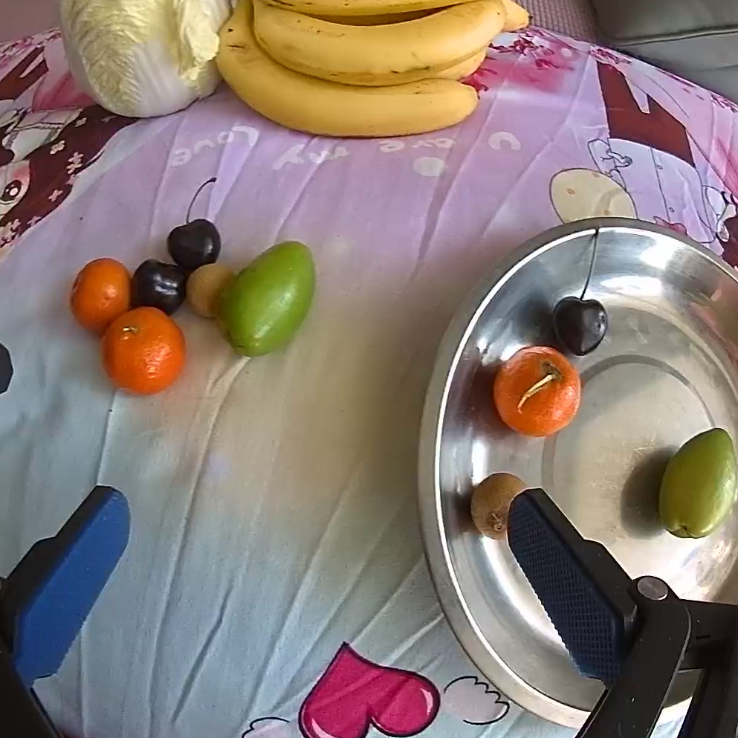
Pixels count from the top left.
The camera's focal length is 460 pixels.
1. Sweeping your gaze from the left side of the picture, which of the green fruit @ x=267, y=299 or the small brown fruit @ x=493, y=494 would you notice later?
the small brown fruit
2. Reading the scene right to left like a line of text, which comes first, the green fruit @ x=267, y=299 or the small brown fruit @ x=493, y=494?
the small brown fruit
